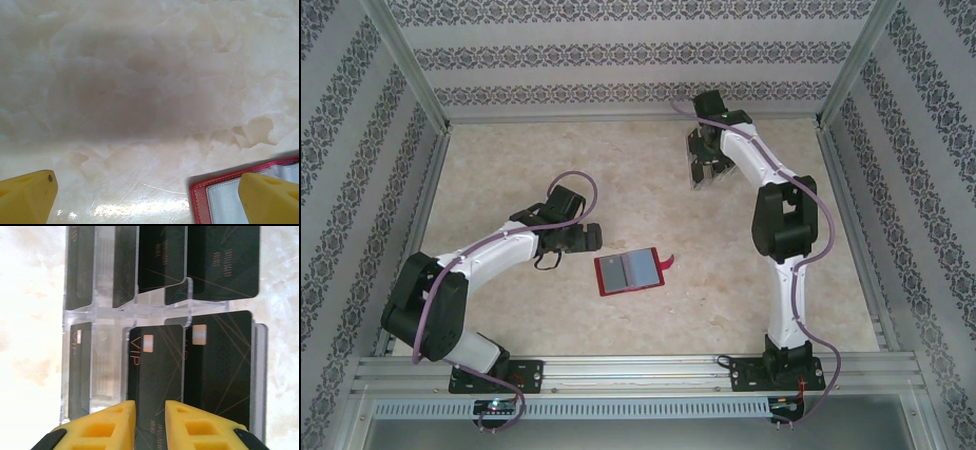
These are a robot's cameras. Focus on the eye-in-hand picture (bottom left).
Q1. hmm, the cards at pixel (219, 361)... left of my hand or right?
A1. From what I can see, right.

